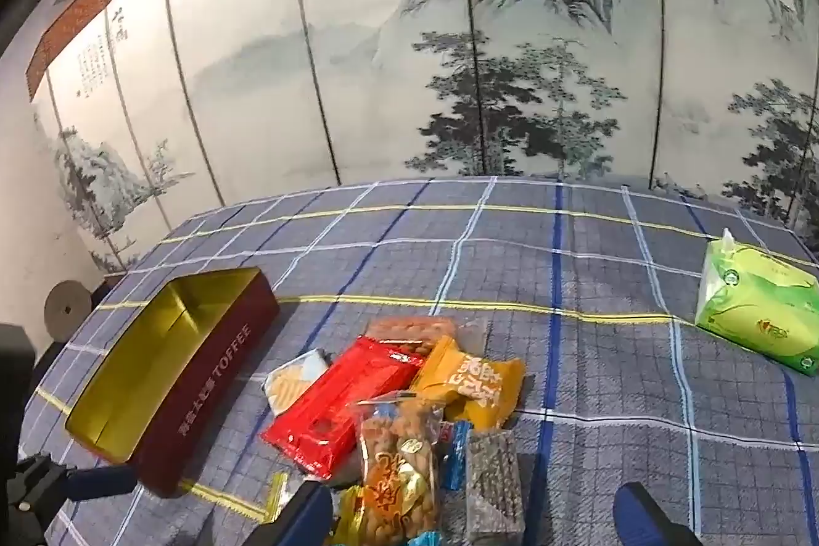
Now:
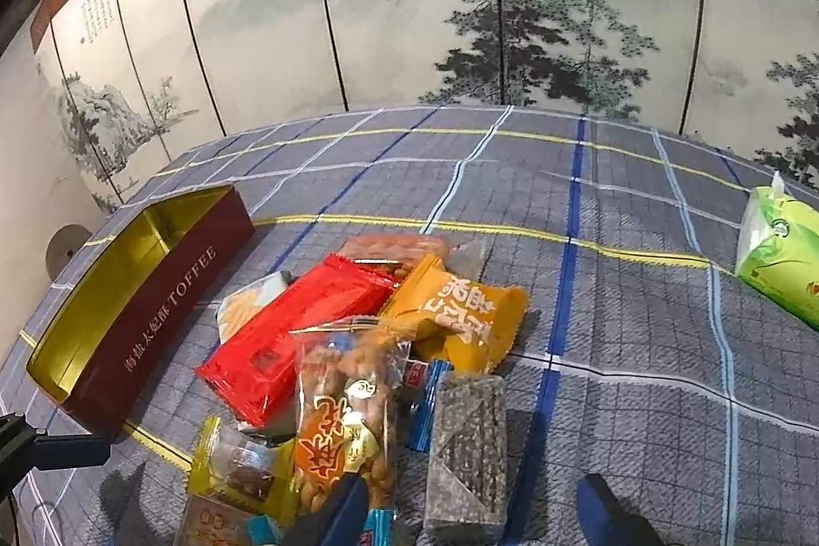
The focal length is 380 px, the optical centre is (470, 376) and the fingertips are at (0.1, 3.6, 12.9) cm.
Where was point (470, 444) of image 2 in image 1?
[494, 479]
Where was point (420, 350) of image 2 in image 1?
[447, 413]
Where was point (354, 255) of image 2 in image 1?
[380, 336]
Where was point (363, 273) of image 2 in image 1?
[391, 352]
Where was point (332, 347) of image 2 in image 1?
[380, 415]
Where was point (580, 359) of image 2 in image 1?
[568, 410]
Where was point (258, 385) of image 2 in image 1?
[320, 447]
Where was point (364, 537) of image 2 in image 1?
out of view
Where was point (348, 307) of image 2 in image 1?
[385, 382]
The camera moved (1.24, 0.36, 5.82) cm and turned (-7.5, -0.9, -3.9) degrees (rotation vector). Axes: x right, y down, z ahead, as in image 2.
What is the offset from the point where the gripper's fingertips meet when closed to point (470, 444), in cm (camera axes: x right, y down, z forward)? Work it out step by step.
Same point in image 1: (494, 479)
Lens distortion: small
With the camera's turn undone = (494, 479) rotated by (7.5, 0.9, 3.9) degrees = (494, 429)
Disparity in x = 494 - 470 = 24 px
Pixels from centre = 494 - 470 = 24 px
Depth = (focal length * move right - pixels from centre * move ahead) / disparity = (380 * 1.24 - 24 * 5.82) / 24 = (471.2 - 139.68) / 24 = 331.52 / 24 = 13.8 cm
Right of the camera = (x - centre x) * depth / focal length = (470 - 470) * 13.8 / 380 = 0.0 cm
Down from the camera = (y - centre y) * depth / focal length = (444 - 376) * 13.8 / 380 = 2.5 cm
From the fingertips = (right, down, depth) - fingertips = (0.0, 2.5, 13.8) - (0.1, 3.6, 12.9) = (-0.1, -1.1, 0.9) cm
If I closed now, would that point be between the fingertips? maybe
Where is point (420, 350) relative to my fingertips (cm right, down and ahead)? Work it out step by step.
Same point in image 1: (447, 413)
Lens distortion: small
With the camera's turn undone = (447, 413) rotated by (7.5, 0.9, 3.9) degrees = (452, 362)
Disparity in x = 452 - 420 = 32 px
Pixels from centre = 452 - 470 = -18 px
Depth = (focal length * move right - pixels from centre * move ahead) / disparity = (380 * 1.24 - (-18) * 5.82) / 32 = (471.2 - (-104.76)) / 32 = 575.96 / 32 = 18.0 cm
Right of the camera = (x - centre x) * depth / focal length = (420 - 470) * 18.0 / 380 = -2.4 cm
Down from the camera = (y - centre y) * depth / focal length = (350 - 376) * 18.0 / 380 = -1.2 cm
From the fingertips = (right, down, depth) - fingertips = (-2.4, -1.2, 18.0) - (0.1, 3.6, 12.9) = (-2.5, -4.8, 5.1) cm
If I closed now, would that point be between the fingertips? no
